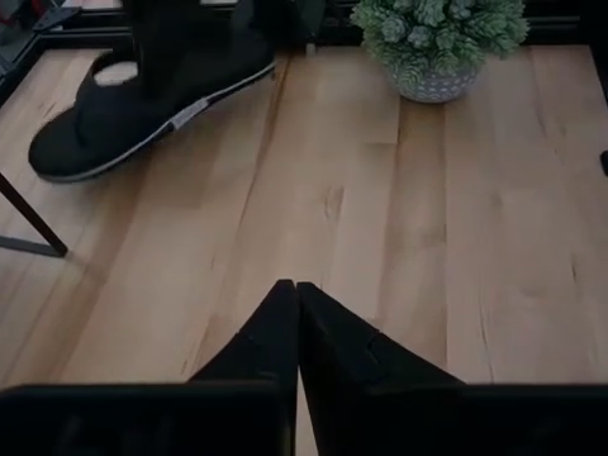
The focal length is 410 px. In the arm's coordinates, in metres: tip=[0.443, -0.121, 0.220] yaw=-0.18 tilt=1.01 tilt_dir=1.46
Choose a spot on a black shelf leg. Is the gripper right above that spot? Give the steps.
Black shelf leg: at (56, 248)
Spot straight below the gripper: (308, 451)
Error right in the picture ≈ -0.228 m
Error up in the picture ≈ 0.177 m
Picture right, in the arm's axes = (cos(yaw), sin(yaw)) = (cos(-0.18), sin(-0.18)) = (0.984, -0.179)
Picture up, in the arm's axes = (-sin(yaw), cos(yaw)) = (0.179, 0.984)
Move = error right × picture right + error up × picture up = -0.228 × (0.984, -0.179) + 0.177 × (0.179, 0.984) = (-0.193, 0.215) m
Goal = tip + move = (0.443, -0.121) + (-0.193, 0.215) = (0.250, 0.094) m
Distance to move = √((-0.193)² + 0.215²) = 0.289 m
Lined up (within 0.02 m)? 0.289 ≥ 0.02, so no
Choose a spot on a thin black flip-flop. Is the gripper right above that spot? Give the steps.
Thin black flip-flop: at (118, 119)
Spot straight below the gripper: (308, 451)
Error right in the picture ≈ -0.178 m
Error up in the picture ≈ 0.315 m
Picture right, in the arm's axes = (cos(yaw), sin(yaw)) = (cos(-0.18), sin(-0.18)) = (0.984, -0.179)
Picture up, in the arm's axes = (-sin(yaw), cos(yaw)) = (0.179, 0.984)
Move = error right × picture right + error up × picture up = -0.178 × (0.984, -0.179) + 0.315 × (0.179, 0.984) = (-0.119, 0.342) m
Goal = tip + move = (0.443, -0.121) + (-0.119, 0.342) = (0.324, 0.221) m
Distance to move = √((-0.119)² + 0.342²) = 0.362 m
Lined up (within 0.02 m)? 0.362 ≥ 0.02, so no
